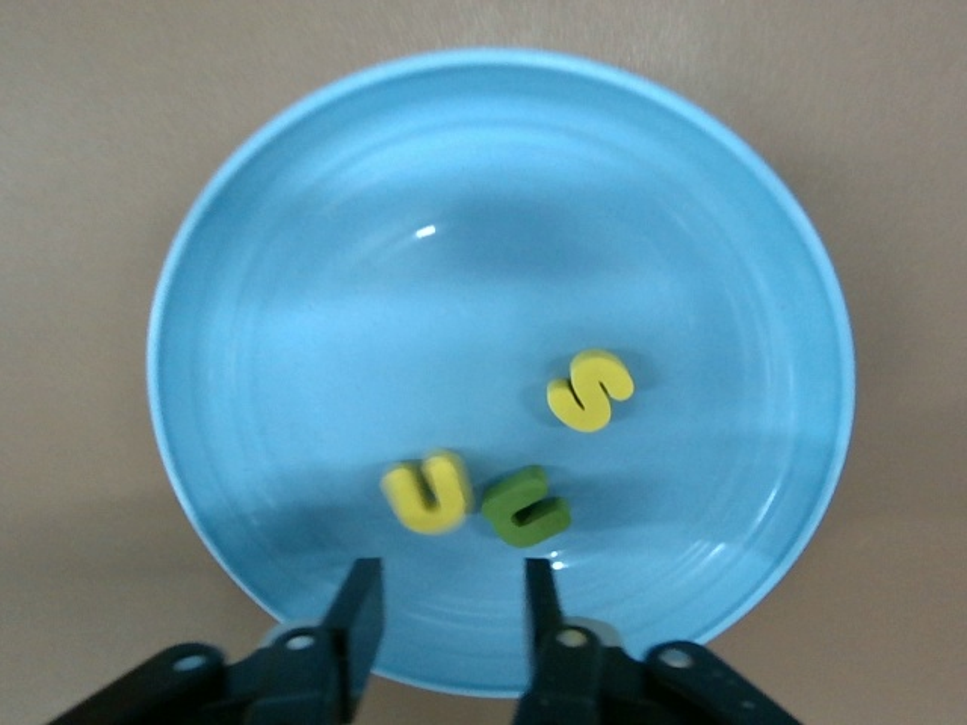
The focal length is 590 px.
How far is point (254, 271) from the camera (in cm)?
16.5
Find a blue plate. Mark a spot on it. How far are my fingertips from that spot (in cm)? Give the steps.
Where the fingertips would meet: pixel (451, 590), depth: about 16.4 cm
Blue plate: pixel (228, 272), depth: about 16.3 cm
Forward = object depth - fingertip depth = 16.3 - 16.4 = -0.1 cm
Right of the fingertips: about -6.2 cm
Down from the fingertips: about -8.9 cm
Straight-line distance = sqrt(forward^2 + right^2 + down^2) = sqrt((-0.1)^2 + (-6.2)^2 + (-8.9)^2) = 10.8 cm
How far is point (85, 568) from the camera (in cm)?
21.9
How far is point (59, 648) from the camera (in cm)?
23.4
